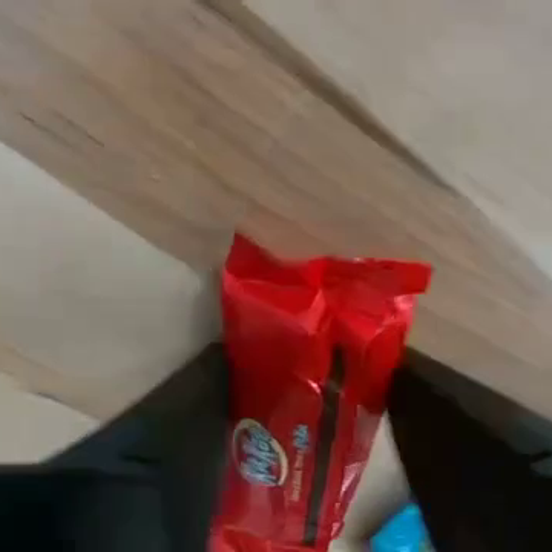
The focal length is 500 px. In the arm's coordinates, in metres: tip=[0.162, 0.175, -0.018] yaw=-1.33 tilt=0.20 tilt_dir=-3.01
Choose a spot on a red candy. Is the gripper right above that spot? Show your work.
Red candy: at (316, 382)
Spot straight below the gripper: (317, 360)
Offset right in the image ≈ -0.002 m
Offset up in the image ≈ 0.014 m, ignoring height (the point only appears below the landing spot because of the viewpoint)
Image right, in the arm's axes = (cos(yaw), sin(yaw)) = (cos(-1.33), sin(-1.33)) = (0.238, -0.971)
Image up, in the arm's axes = (-sin(yaw), cos(yaw)) = (0.971, 0.238)
Move = offset right × image right + offset up × image up = -0.002 × (0.238, -0.971) + 0.014 × (0.971, 0.238) = (0.013, 0.005) m
Target = tip + move = (0.162, 0.175) + (0.013, 0.005) = (0.175, 0.180) m
Distance to move = √(0.013² + 0.005²) = 0.014 m
Lined up (within 0.02 m)? 0.014 < 0.02, so yes
